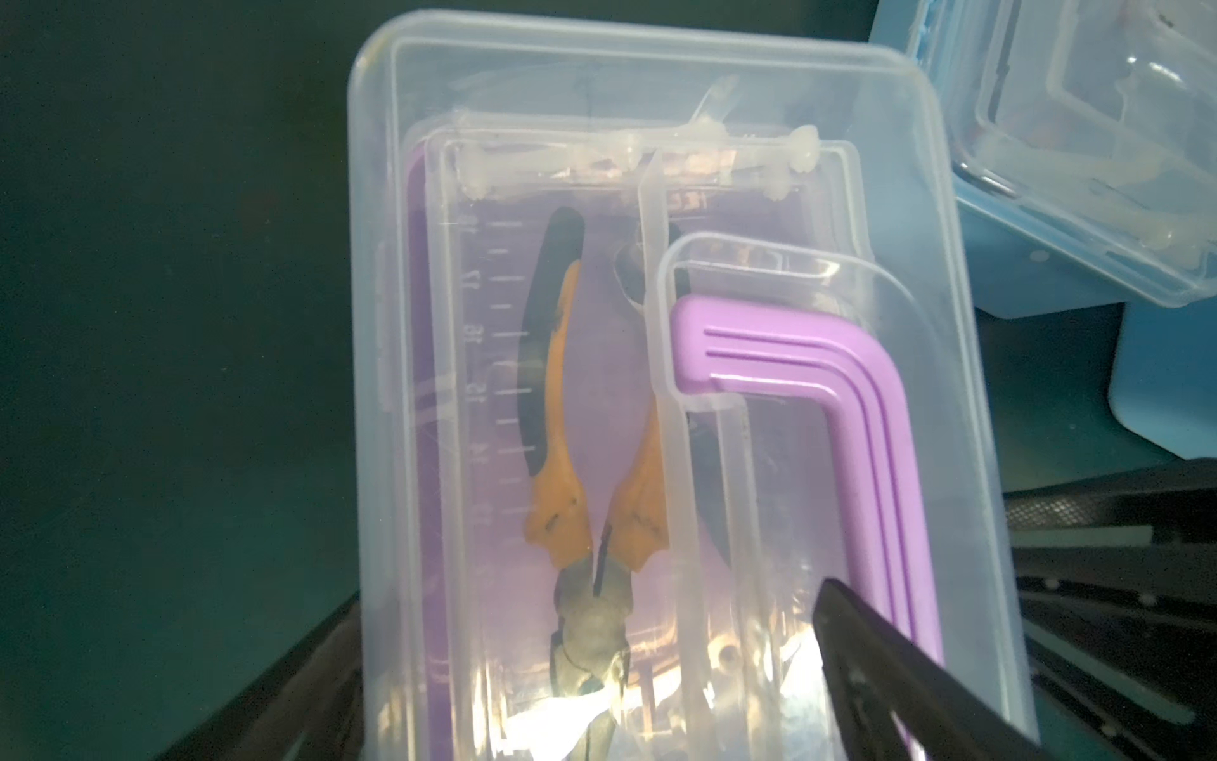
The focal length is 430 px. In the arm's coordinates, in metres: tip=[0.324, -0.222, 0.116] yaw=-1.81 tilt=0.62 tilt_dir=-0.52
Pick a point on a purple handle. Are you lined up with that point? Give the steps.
Purple handle: at (745, 347)
Where the gripper would land if lowered straight down: (561, 517)
Offset right in the picture ~ 0.036 m
Offset up in the picture ~ 0.057 m
Picture right, in the arm's axes = (cos(yaw), sin(yaw)) = (cos(-1.81), sin(-1.81)) = (-0.237, -0.972)
Picture up, in the arm's axes = (-sin(yaw), cos(yaw)) = (0.972, -0.237)
Move = offset right * picture right + offset up * picture up = 0.036 * (-0.237, -0.972) + 0.057 * (0.972, -0.237) = (0.047, -0.049) m
New position = tip + move = (0.324, -0.222) + (0.047, -0.049) = (0.371, -0.271) m
Distance to move = sqrt(0.047**2 + (-0.049)**2) = 0.068 m
Lined up (within 0.02 m)? 0.068 >= 0.02, so no
